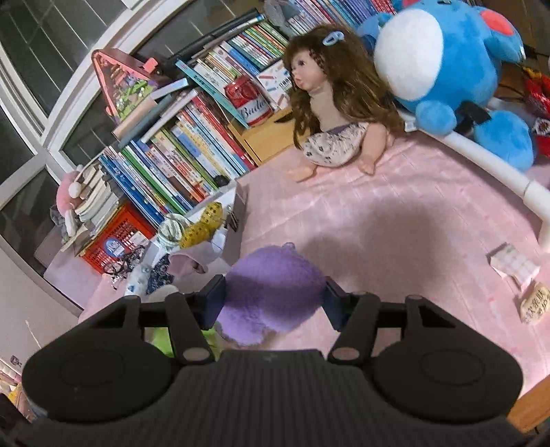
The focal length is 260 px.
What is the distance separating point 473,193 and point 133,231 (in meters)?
0.80

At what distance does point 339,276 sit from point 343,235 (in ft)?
0.19

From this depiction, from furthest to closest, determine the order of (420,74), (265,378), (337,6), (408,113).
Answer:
(337,6)
(408,113)
(420,74)
(265,378)

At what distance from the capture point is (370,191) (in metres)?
0.31

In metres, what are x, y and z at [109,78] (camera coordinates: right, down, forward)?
(-0.468, -0.404, 0.541)

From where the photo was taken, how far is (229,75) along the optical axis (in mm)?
536

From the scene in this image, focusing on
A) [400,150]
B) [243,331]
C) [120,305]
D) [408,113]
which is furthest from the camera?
[400,150]

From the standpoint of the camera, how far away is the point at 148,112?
0.56 m

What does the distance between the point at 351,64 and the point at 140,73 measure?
21.70 inches

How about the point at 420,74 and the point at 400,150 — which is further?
the point at 400,150

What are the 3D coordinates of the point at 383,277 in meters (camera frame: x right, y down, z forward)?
(0.104, 0.055, 0.220)

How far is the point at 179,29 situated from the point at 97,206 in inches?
23.59

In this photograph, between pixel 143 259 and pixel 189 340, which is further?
pixel 143 259

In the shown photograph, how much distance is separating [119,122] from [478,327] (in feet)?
2.75

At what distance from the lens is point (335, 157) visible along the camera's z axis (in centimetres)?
38.9

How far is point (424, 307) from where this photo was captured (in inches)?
2.88

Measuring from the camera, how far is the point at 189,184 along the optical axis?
67.5 centimetres

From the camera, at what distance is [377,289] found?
216mm

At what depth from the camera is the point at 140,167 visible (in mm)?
624

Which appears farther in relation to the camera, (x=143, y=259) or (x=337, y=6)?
(x=143, y=259)

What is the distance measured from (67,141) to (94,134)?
0.425ft

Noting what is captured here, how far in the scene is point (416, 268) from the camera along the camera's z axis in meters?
0.20

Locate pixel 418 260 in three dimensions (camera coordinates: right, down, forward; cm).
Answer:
(13.5, 3.8, 20.8)
